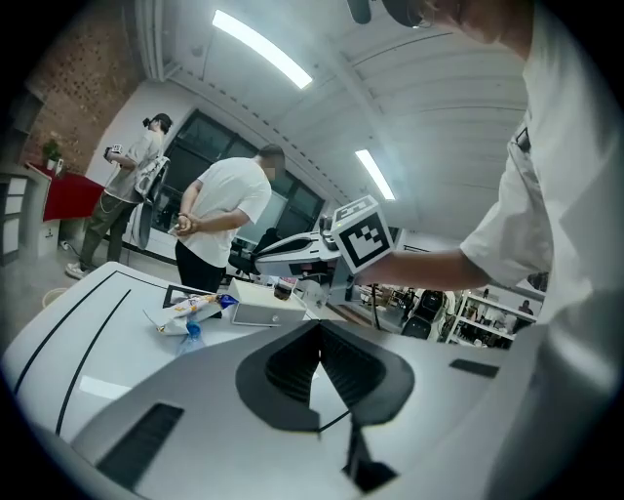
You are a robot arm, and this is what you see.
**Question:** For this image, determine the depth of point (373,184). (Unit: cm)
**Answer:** 284 cm

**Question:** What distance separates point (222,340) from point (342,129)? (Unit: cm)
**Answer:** 257 cm

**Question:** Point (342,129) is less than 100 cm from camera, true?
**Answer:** no

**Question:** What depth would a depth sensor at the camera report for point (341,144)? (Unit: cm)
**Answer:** 212 cm

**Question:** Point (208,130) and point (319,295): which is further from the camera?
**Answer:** point (319,295)

